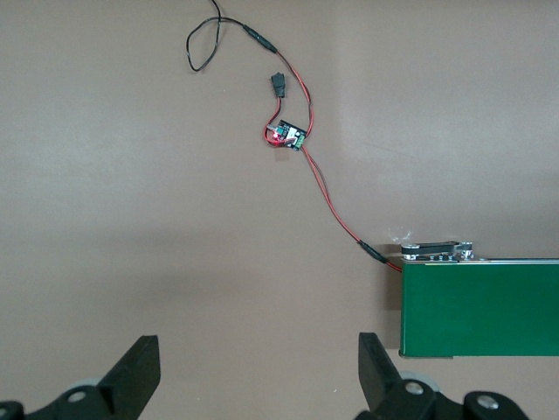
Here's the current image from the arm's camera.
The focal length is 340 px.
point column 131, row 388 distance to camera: 4.8 in
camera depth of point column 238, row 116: 22.5 in
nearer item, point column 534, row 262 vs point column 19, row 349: Point column 534, row 262
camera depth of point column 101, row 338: 24.2 in
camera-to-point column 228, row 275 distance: 23.6 in
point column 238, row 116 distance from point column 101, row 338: 18.4 in
